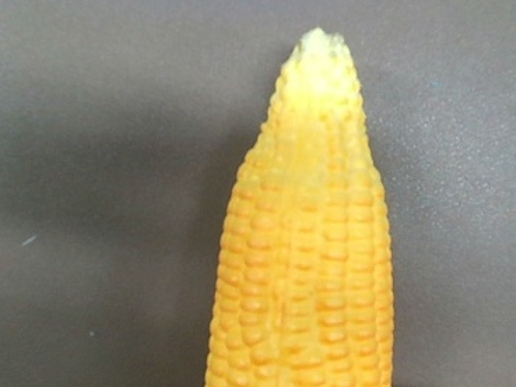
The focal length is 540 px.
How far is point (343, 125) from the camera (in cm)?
12.7
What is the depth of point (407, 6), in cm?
14.2
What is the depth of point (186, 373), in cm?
15.6
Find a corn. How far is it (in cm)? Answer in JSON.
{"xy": [299, 340], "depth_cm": 12.2}
